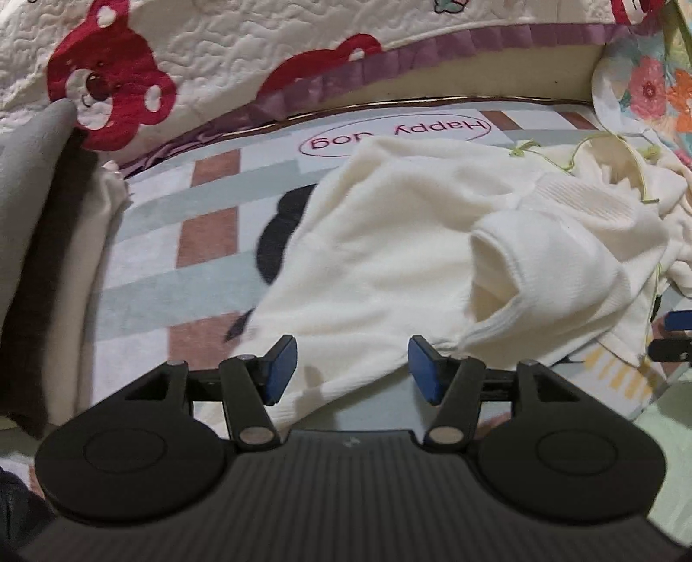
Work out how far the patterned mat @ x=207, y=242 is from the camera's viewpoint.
0.302 m
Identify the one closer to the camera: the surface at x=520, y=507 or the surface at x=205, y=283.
the surface at x=520, y=507
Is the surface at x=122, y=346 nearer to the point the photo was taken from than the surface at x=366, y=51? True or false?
true
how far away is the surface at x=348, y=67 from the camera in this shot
0.405 m
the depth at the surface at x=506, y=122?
0.422 m
